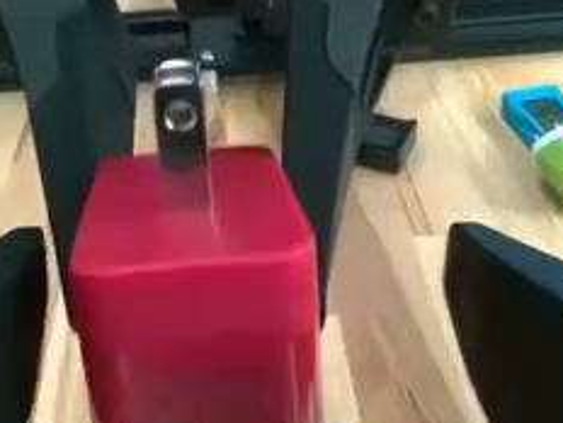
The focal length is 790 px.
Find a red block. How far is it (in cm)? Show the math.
Position in the image: (190, 263)
Edge pixels: (84, 358), (316, 350)
Size in pixels = sqrt((316 - 84)**2 + (358 - 350)**2) = 232 px
Actual size ~ 2.5 cm
Depth = focal length * actual size / size in pixels = 790 * 2.5 / 232 = 8.5 cm
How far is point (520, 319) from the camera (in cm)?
8.7
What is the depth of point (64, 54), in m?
0.126
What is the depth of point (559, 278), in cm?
8.7
